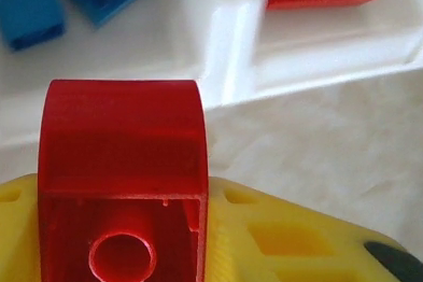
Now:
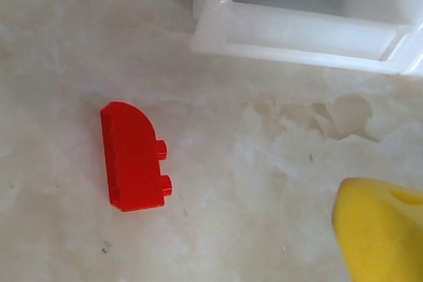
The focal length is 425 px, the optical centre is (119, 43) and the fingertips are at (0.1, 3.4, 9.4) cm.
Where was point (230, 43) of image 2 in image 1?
[8, 141]
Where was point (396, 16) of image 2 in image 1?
[192, 54]
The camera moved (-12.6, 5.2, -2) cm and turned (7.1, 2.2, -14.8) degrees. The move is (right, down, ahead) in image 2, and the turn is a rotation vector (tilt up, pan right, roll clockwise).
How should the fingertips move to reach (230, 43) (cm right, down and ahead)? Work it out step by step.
Match in image 1: (8, 141)
Lens distortion: small
Corrected for the turn = (8, 141) rotated by (-7.1, -2.2, 14.8) degrees = (-43, 164)
Parallax in x = -43 − 230 = -273 px
Pixels from centre = -43 − 119 = -162 px
Depth = (focal length × move right − pixels from centre × move ahead) / parallax = (425 × (-12.6) − (-162) × (-2)) / (-273) = (-5355 − 324) / (-273) = -5679 / (-273) = 20.8 cm
Right of the camera = (x − centre x) × depth / focal length = (230 − 119) × 20.8 / 425 = 5.4 cm
Down from the camera = (y − centre y) × depth / focal length = (43 − 43) × 20.8 / 425 = 0.0 cm
Offset = (right, down, depth) − fingertips = (5.4, 0.0, 20.8) − (0.1, 3.4, 9.4) = (5.3, -3.4, 11.4) cm
Would the fingertips close on that exact spot? no
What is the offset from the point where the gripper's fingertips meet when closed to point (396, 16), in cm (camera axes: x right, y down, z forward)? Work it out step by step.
Match in image 1: (192, 54)
Lens distortion: small
Corrected for the turn = (192, 54) rotated by (-7.1, -2.2, 14.8) degrees = (164, 123)
Parallax in x = 164 − 396 = -232 px
Pixels from centre = 164 − 119 = 45 px
Depth = (focal length × move right − pixels from centre × move ahead) / parallax = (425 × (-12.6) − 45 × (-2)) / (-232) = (-5355 − (-90)) / (-232) = -5265 / (-232) = 22.7 cm
Right of the camera ≈ 15.0 cm
Down from the camera ≈ -1.4 cm
Offset = (right, down, depth) − fingertips = (15.0, -1.4, 22.7) − (0.1, 3.4, 9.4) = (14.9, -4.8, 13.3) cm
Would the fingertips close on that exact spot? no
